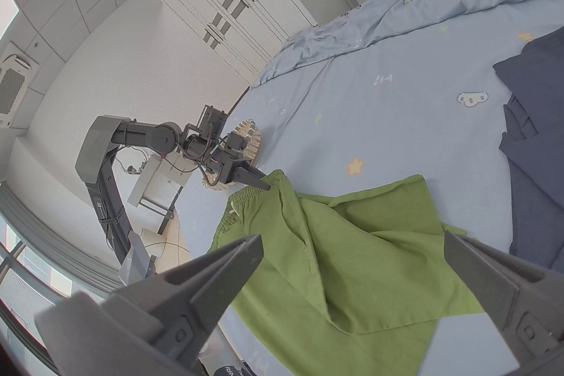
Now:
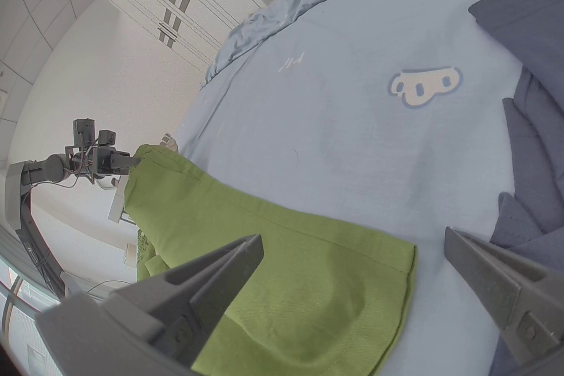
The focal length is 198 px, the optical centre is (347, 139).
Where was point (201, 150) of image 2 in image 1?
[292, 134]
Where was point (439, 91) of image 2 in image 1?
[479, 101]
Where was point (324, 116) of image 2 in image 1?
[423, 110]
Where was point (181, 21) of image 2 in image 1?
[231, 26]
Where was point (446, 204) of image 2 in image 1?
[485, 137]
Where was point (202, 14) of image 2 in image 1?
[254, 23]
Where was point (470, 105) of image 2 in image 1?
[491, 107]
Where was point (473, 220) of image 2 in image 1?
[494, 141]
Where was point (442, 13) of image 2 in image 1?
[480, 65]
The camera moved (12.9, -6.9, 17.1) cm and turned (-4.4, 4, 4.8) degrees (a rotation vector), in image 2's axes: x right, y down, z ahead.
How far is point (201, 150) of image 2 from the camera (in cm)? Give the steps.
In image 1: (292, 134)
Lens distortion: too large to triangulate
Estimated depth: about 37.3 cm
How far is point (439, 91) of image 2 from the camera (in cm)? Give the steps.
In image 1: (479, 101)
Lens distortion: too large to triangulate
Estimated depth: about 12.1 cm
